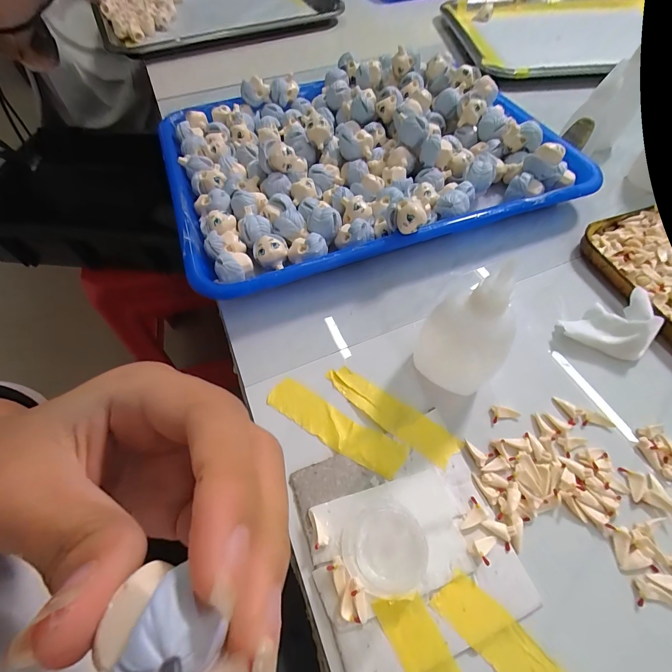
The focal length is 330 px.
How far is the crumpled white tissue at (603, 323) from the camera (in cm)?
20.6
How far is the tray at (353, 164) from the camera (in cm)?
28.9
